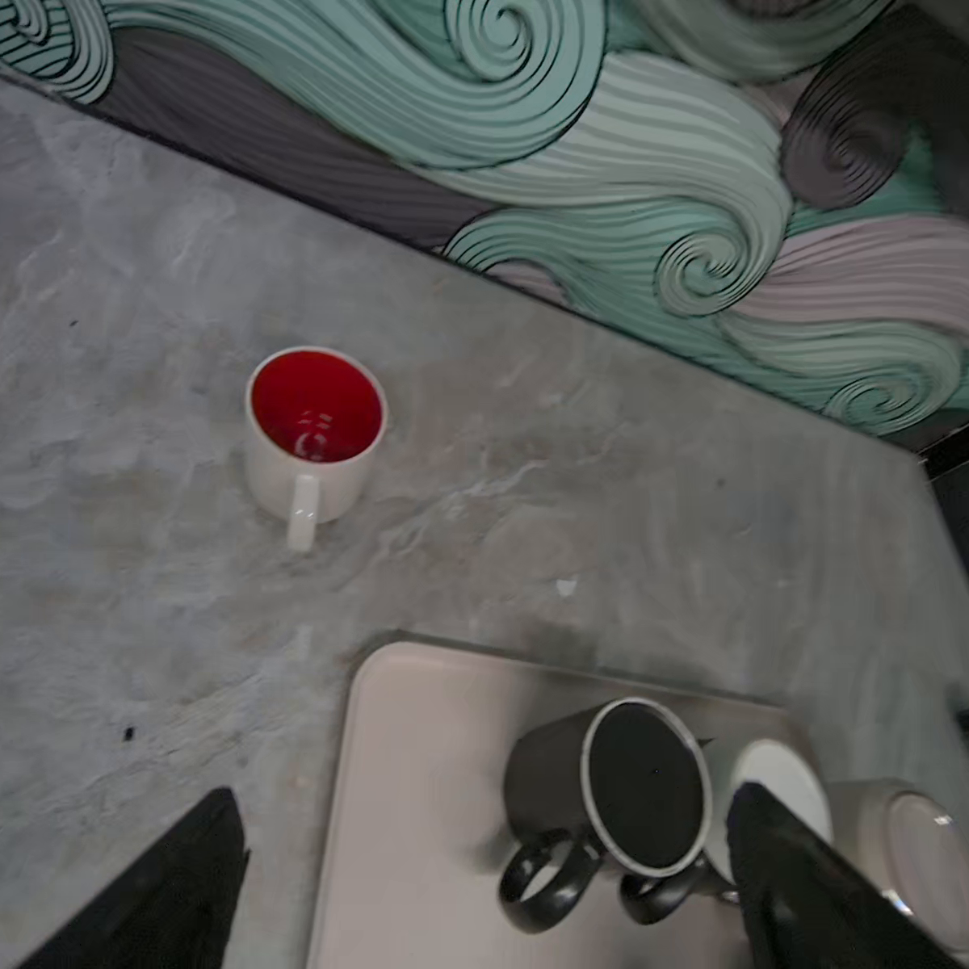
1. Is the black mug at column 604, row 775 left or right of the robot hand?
right
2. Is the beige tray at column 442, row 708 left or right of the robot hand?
left
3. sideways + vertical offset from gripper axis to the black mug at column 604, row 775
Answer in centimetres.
6.4 to the right, 15.4 down
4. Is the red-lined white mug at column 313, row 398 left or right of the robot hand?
left
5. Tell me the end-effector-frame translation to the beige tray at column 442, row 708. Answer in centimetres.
2.3 to the left, 18.7 down, 20.0 forward
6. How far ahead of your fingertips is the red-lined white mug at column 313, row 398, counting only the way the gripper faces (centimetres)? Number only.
30.4
